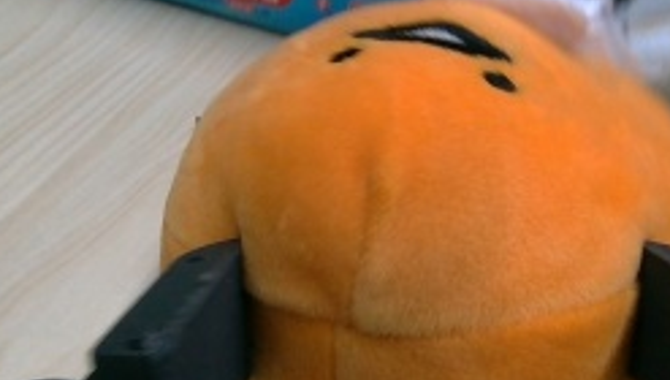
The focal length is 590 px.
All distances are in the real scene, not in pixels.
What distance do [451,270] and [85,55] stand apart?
247 mm

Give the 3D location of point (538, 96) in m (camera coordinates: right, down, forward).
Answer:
(0.030, -0.014, 0.086)

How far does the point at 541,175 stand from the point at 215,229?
5.0cm

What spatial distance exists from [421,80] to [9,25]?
0.263m

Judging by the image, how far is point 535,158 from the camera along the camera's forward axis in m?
0.078

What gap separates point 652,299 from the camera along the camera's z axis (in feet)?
0.261

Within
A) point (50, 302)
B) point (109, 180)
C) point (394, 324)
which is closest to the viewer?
point (394, 324)

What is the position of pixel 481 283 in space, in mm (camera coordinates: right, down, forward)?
(18, 12, 72)

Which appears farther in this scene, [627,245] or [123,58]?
[123,58]

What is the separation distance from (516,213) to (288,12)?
0.747ft

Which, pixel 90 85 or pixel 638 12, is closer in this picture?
pixel 638 12

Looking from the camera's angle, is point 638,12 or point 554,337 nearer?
point 554,337

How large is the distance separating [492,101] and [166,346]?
53 millimetres

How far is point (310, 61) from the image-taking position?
0.317 ft

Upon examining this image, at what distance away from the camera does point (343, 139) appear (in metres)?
0.081

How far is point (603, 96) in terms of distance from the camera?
3.73 inches

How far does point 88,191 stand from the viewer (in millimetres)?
218

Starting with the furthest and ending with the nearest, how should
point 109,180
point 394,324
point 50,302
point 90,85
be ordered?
1. point 90,85
2. point 109,180
3. point 50,302
4. point 394,324

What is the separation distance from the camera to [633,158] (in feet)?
0.292

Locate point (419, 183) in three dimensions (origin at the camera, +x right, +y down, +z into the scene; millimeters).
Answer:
(11, -1, 75)

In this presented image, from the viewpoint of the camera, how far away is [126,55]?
27.7 centimetres

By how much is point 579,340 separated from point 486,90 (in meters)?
0.037

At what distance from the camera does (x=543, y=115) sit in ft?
0.273
